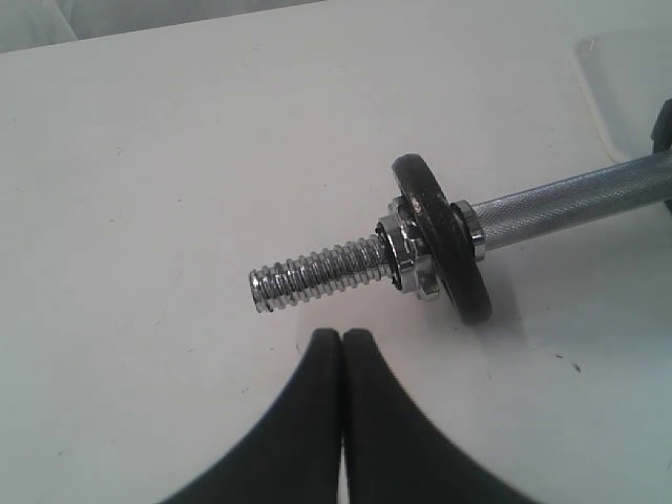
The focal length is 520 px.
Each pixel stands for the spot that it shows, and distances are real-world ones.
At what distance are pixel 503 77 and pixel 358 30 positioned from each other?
0.189m

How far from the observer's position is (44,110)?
21.95 inches

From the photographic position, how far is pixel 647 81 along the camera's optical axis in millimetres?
406

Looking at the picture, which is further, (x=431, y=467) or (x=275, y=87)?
(x=275, y=87)

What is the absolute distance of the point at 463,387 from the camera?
0.253m

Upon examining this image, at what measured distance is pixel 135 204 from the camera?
15.99 inches

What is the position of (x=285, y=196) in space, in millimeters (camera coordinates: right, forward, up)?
(-36, 382, 24)

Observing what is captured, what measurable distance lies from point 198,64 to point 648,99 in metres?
0.437

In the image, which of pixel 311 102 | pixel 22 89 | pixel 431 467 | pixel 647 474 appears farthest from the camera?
pixel 22 89

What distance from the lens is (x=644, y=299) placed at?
0.888ft

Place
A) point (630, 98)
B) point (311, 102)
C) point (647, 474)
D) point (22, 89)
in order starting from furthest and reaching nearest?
1. point (22, 89)
2. point (311, 102)
3. point (630, 98)
4. point (647, 474)

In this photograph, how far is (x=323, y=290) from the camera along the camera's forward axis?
0.819 ft

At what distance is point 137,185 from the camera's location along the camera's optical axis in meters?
0.426

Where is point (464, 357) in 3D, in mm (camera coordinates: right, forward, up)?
(66, 264, -66)

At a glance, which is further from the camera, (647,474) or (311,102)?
(311,102)

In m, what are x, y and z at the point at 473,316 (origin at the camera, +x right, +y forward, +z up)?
(0.064, 0.237, -0.040)

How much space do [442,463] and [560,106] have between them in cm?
39.4

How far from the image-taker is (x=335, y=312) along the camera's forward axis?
0.976 feet

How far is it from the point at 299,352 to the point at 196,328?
0.221 ft

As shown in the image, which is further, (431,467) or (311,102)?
(311,102)

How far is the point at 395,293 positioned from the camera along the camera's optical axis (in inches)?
11.80

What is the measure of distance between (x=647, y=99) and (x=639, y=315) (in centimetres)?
20.3

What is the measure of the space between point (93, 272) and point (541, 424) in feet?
0.954
